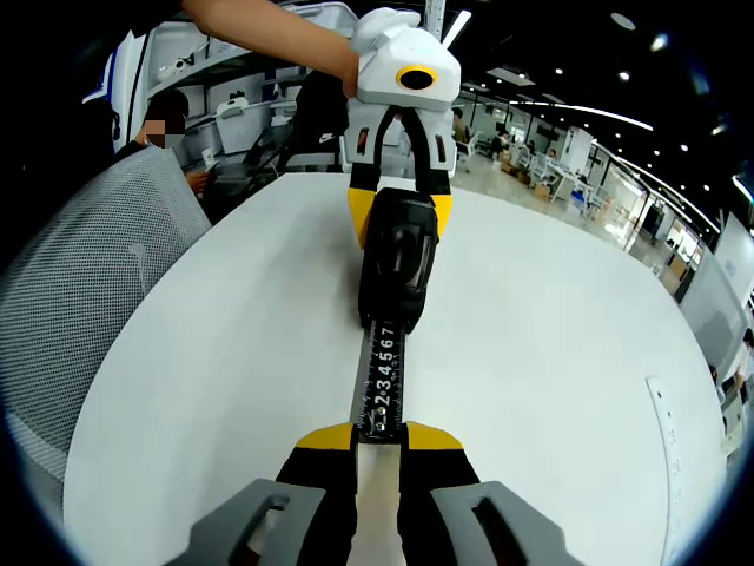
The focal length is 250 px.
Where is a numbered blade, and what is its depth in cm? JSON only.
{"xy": [381, 415], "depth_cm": 12.1}
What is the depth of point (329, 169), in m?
0.918
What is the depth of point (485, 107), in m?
3.938
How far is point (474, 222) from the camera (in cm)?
34.1
